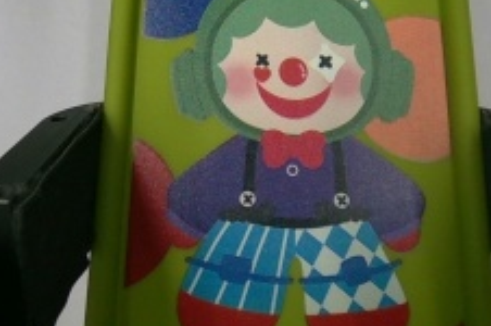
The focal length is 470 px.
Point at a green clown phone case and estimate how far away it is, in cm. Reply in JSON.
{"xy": [292, 242], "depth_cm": 7.6}
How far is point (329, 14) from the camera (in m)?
0.09
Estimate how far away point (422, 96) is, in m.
0.08
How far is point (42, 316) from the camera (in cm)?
6.4
